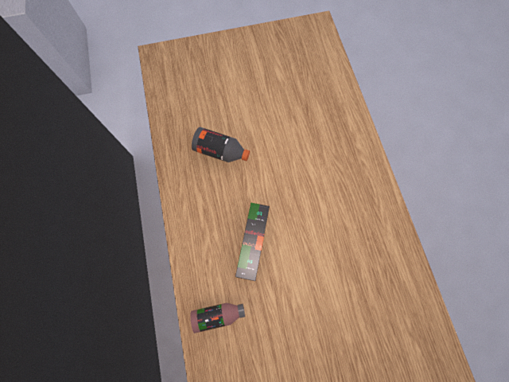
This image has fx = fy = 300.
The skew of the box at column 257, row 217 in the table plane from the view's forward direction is 11°.
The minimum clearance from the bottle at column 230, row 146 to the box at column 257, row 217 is 4.6 inches.
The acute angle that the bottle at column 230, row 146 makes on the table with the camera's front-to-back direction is 70°.
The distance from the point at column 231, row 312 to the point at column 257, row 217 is 9.0 inches.
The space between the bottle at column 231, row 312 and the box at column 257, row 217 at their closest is 2.2 inches.
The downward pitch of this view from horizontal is 73°.
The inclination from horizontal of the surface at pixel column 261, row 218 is 0°.
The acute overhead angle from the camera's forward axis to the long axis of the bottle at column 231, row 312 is 78°.
